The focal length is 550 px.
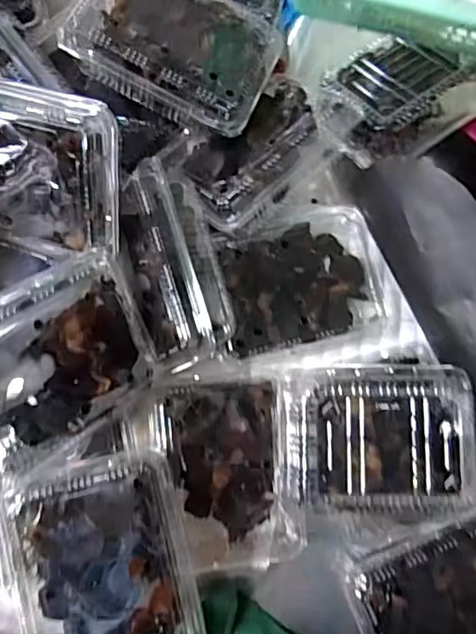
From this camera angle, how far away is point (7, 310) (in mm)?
407

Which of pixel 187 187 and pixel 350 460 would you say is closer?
pixel 350 460

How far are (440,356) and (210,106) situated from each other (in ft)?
1.035

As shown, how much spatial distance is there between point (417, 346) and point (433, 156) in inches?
7.91

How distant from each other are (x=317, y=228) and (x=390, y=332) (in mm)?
134

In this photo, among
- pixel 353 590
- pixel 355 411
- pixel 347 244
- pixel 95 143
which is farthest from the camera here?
pixel 347 244

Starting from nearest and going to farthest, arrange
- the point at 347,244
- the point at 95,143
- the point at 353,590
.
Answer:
the point at 95,143, the point at 353,590, the point at 347,244

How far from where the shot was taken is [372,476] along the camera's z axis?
0.458m

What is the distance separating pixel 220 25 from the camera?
20.11 inches

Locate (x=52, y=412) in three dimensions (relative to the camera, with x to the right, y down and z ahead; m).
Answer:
(-0.147, 0.076, 0.439)

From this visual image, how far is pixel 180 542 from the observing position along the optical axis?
45.3 centimetres

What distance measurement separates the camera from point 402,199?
50.6 cm

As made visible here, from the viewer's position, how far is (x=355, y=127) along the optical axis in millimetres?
523

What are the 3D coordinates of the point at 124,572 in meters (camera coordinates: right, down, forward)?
(-0.091, 0.204, 0.439)

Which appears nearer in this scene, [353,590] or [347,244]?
[353,590]

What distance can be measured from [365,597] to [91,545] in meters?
0.253

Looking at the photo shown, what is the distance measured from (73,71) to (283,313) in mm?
307

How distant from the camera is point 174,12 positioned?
506 mm

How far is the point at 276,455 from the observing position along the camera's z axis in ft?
1.622

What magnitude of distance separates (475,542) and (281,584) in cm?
19.0

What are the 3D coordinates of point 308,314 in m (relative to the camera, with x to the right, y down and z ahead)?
(0.069, -0.002, 0.541)

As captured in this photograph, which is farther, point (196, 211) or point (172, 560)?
point (196, 211)

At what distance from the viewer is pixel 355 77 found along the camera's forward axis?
1.806ft
